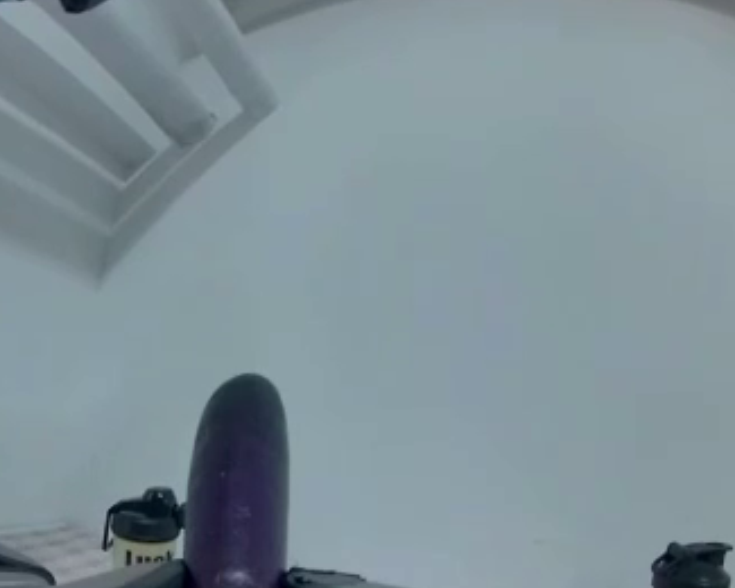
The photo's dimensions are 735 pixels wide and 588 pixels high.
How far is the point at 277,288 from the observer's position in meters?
0.64

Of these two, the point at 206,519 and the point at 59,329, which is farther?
the point at 59,329

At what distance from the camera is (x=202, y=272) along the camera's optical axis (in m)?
0.70

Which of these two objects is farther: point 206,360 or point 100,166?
point 100,166

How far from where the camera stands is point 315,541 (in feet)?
1.45

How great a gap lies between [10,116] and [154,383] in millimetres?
818

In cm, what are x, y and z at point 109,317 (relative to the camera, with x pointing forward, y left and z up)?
(71.3, 64.3, -2.4)

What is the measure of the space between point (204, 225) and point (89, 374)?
488 mm

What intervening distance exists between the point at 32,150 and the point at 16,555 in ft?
3.32

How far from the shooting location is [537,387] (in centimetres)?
50.4

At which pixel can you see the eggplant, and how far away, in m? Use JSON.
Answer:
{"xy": [243, 516], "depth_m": 0.087}

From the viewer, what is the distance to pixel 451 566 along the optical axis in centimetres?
41.0

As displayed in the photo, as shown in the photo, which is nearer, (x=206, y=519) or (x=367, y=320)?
(x=206, y=519)

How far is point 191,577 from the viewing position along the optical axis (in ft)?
0.23

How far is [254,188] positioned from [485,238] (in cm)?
48.1

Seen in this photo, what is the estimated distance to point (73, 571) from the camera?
11.82 inches

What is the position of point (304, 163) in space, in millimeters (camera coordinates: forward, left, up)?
(760, 123, 286)

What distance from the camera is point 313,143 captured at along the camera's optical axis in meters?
0.78
